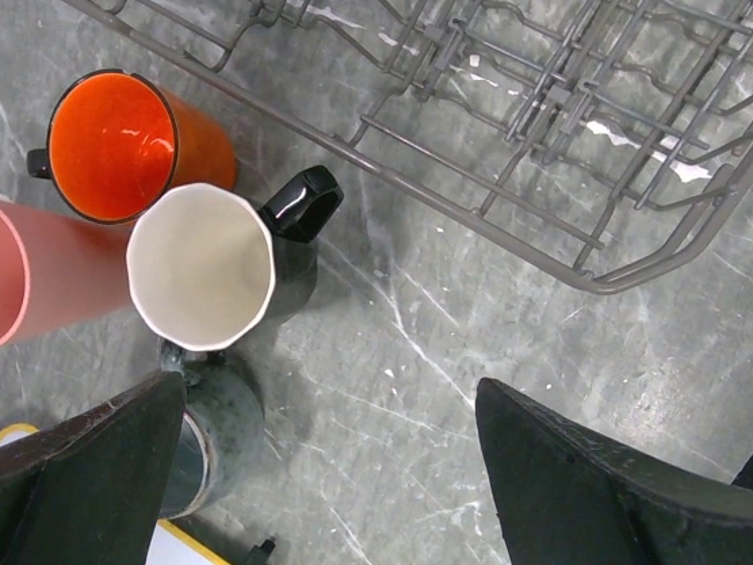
**Question:** left or right of the gripper, the rack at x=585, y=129?
**Answer:** right

**Question:** By how much should the gripper move forward to bring its tips level with the pink tumbler, in inches? Leave out the unit.
**Answer:** 6.3

**Question:** Do I correct left or right to get aligned with the pink tumbler?
**Answer:** left

**Question:** Find the left/right offset of the orange mug at x=125, y=141 relative to the tips of the gripper. Give it in inches.
**Answer:** 5.7 to the left

